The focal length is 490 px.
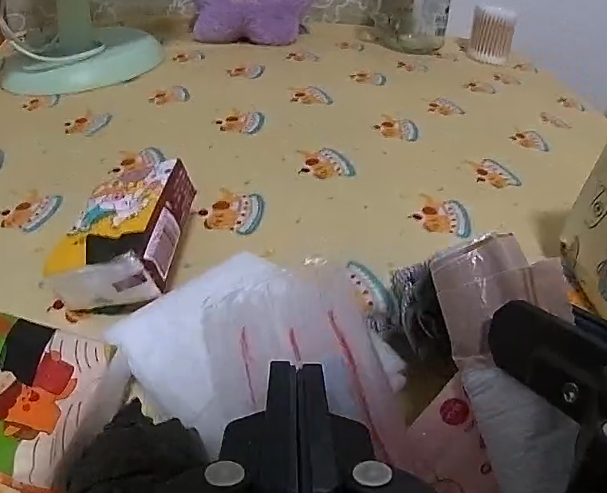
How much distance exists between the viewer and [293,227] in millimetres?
255

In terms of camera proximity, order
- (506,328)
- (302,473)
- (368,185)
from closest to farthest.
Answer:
(302,473)
(506,328)
(368,185)

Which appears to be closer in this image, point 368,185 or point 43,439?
point 43,439

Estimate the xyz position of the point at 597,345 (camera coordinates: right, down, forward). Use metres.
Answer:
(0.065, 0.021, 0.093)

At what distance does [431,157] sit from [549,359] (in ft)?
0.82

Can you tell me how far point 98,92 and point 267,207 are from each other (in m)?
0.23

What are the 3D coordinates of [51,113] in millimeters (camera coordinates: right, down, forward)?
(-205, -109, 353)

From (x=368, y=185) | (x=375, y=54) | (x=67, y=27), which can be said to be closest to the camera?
(x=368, y=185)

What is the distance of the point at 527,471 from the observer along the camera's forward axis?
111mm

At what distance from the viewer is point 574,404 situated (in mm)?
90

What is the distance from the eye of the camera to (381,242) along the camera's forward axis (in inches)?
9.84

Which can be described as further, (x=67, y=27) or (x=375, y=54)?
(x=375, y=54)

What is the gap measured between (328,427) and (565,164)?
0.34m

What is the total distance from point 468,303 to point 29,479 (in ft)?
0.46

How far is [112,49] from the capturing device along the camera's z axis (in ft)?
1.40

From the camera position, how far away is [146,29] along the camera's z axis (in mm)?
539

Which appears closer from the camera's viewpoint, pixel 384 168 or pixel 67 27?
pixel 384 168

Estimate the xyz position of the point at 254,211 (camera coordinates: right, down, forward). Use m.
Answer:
(-0.026, -0.019, 0.263)

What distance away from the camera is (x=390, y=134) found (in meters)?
0.35

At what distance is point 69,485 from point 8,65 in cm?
46.3

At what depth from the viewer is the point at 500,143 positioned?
36.3 cm

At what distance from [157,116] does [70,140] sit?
0.229ft

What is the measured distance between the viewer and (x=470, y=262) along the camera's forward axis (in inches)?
5.44
